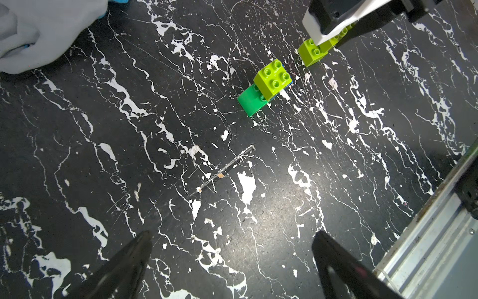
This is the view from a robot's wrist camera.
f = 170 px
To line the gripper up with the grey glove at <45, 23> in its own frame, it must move 120 mm up.
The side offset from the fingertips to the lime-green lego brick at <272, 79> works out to 46 mm right.
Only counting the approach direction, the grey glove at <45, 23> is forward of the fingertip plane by 162 mm.
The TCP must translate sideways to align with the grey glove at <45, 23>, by 210 mm left.
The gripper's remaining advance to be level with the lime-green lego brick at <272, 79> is 145 mm.
